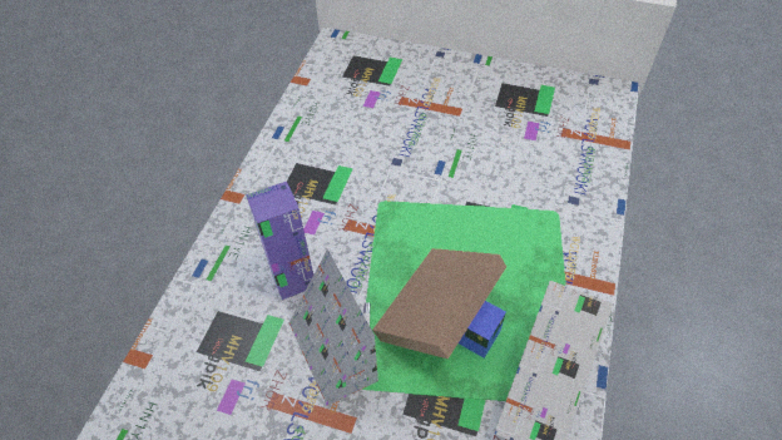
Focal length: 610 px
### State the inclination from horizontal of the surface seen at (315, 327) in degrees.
About 61 degrees.

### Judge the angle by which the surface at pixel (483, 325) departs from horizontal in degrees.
About 0 degrees.

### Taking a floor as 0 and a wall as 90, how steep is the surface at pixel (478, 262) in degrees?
About 33 degrees.

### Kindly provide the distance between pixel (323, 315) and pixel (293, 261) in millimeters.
About 95 mm.

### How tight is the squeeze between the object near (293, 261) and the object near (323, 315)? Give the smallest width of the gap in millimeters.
About 39 mm.

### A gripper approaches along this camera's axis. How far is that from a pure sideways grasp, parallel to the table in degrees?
About 53 degrees.

